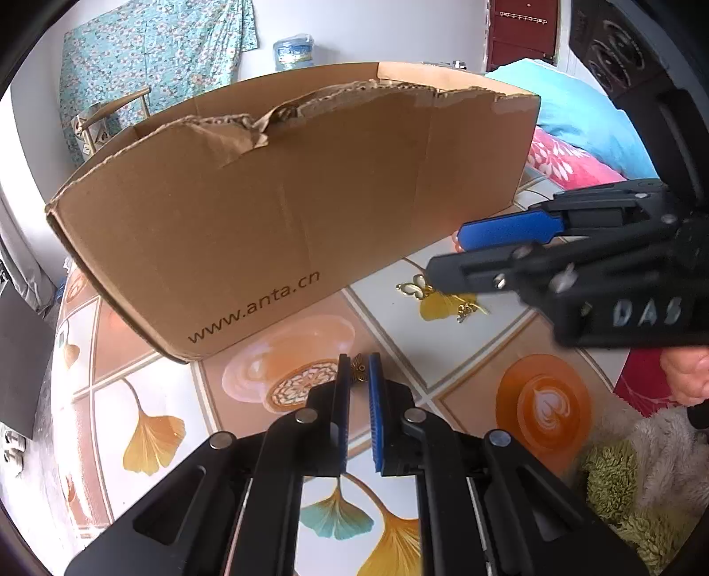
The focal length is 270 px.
**Check if pixel (123, 237) is closer to camera than pixel (536, 107). Return a boolean.**
True

**Give me the direct distance from pixel (351, 123) to pixel (123, 237). Measure in metres.**
About 0.095 m apart.

**distance from camera to pixel (158, 472) in metres?**
Approximately 0.093 m.

**How far into the scene is pixel (351, 123), counting from the camera in metres?**
Roughly 0.090 m from the viewpoint.

**In terms of distance to the camera, which is greater: pixel (342, 432) or pixel (177, 360)?**
Pixel (177, 360), it's more distant.

**What's the camera's distance to pixel (185, 305) in metres?**
The depth is 0.106 m.

